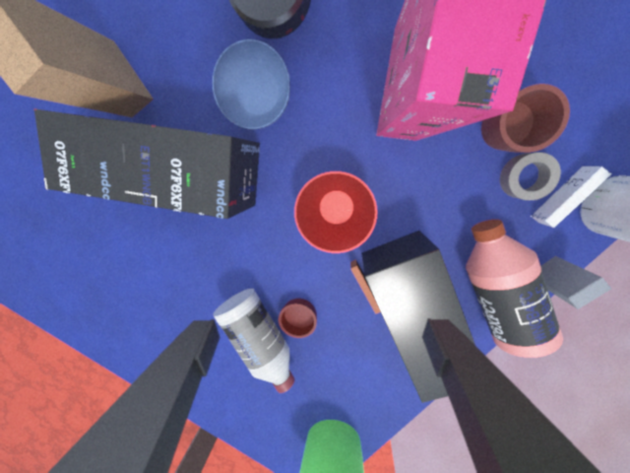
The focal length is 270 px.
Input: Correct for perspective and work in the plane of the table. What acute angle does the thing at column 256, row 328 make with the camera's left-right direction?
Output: 62 degrees.
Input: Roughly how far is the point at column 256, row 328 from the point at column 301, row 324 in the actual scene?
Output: 0.08 metres.
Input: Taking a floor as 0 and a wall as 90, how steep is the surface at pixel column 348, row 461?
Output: 87 degrees.
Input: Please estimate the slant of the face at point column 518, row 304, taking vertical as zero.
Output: 76 degrees.
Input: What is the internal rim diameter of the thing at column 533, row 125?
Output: 0.05 metres.
